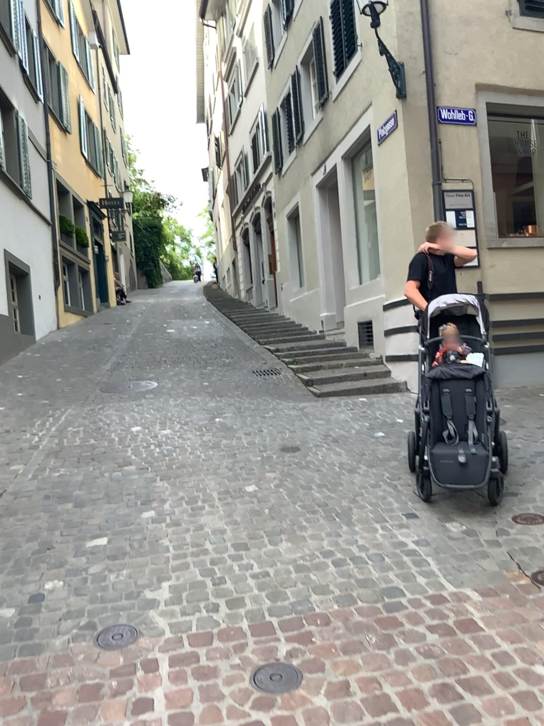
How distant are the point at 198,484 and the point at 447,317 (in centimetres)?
209

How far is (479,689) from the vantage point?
2.06m

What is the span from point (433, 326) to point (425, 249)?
0.82 metres

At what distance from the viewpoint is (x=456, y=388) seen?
381cm

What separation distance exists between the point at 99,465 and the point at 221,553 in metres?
1.89

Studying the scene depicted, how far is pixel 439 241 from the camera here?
4.85 meters

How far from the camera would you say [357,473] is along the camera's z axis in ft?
13.8

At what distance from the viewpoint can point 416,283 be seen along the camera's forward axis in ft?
15.8

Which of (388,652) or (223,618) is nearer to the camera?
(388,652)

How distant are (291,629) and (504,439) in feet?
9.19

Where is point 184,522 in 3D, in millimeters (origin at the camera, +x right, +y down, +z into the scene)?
(-502, 966, 3504)

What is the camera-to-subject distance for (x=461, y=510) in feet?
11.7

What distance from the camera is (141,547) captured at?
3.20m

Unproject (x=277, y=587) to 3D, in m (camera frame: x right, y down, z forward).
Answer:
(0.03, 1.06, 2.76)

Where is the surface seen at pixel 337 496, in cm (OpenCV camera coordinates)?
(42, 89, 381)

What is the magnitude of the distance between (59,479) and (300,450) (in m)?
1.81

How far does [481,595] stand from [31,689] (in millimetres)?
1843

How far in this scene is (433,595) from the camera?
265 cm

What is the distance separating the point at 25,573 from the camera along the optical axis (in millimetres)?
2977

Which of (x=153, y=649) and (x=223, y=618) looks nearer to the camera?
(x=153, y=649)
